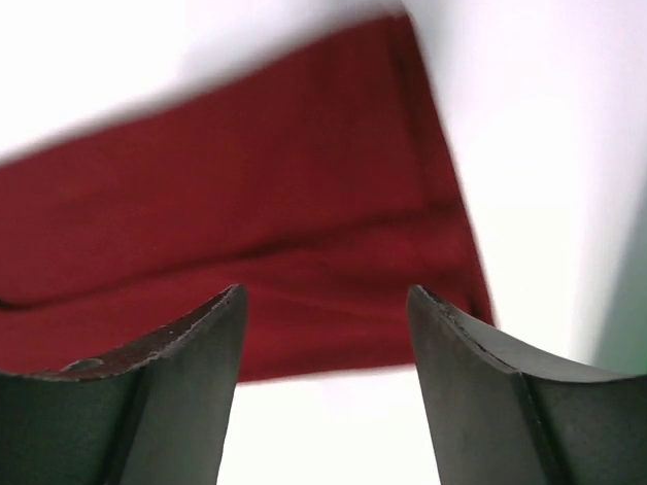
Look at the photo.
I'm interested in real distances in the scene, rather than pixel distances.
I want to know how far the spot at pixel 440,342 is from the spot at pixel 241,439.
~28.0 cm
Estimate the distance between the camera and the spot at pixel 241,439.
~33.1 cm
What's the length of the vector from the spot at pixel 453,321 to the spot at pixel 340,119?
~12.4 cm
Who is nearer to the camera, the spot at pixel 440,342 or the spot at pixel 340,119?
The spot at pixel 440,342
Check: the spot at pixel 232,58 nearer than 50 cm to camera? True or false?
True
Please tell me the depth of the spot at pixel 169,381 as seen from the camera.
~7.8 cm
